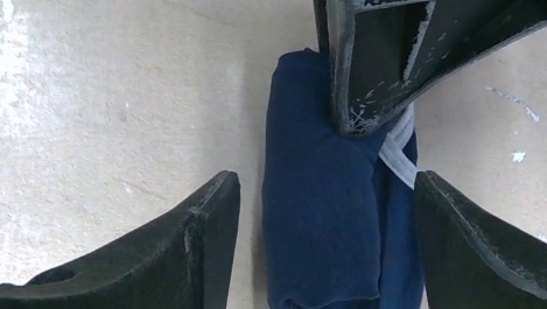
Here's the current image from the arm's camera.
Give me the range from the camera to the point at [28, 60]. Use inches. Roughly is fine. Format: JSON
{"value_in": 8}

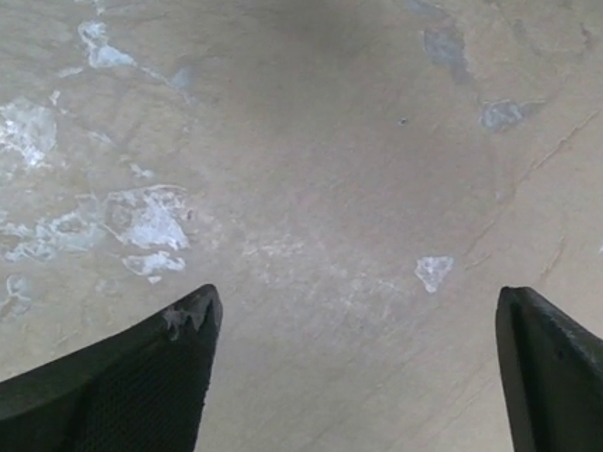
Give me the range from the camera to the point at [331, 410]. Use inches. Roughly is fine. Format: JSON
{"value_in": 11}

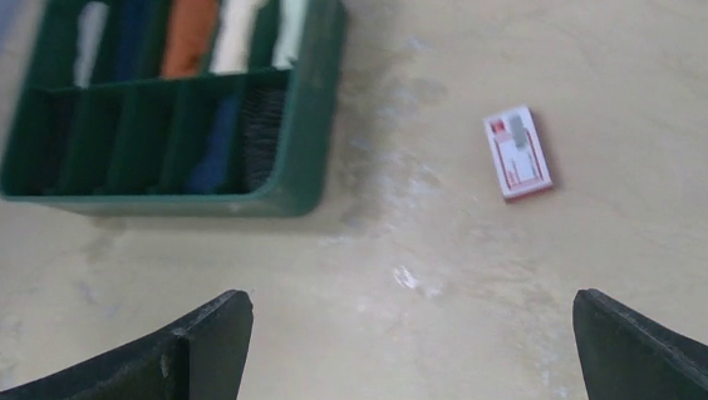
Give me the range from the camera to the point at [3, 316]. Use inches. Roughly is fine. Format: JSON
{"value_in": 24}

